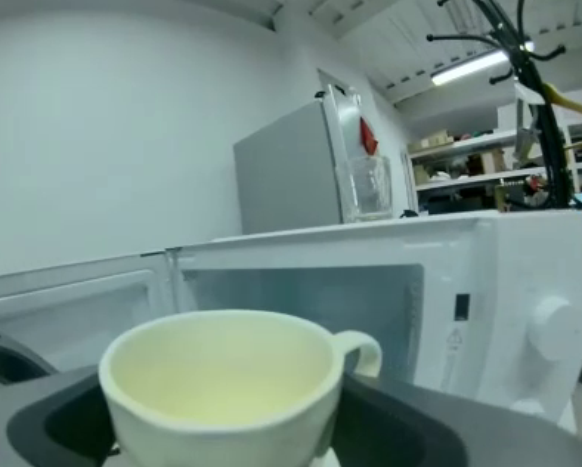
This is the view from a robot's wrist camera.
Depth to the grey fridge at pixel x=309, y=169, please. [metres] 0.837 metres
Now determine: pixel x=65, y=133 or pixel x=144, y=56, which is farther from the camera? pixel x=144, y=56
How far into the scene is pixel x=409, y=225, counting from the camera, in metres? 0.176 metres
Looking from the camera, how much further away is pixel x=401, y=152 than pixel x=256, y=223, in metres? 2.004 metres
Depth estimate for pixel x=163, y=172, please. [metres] 0.884 metres
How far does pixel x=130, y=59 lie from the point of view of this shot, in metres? 0.790 metres
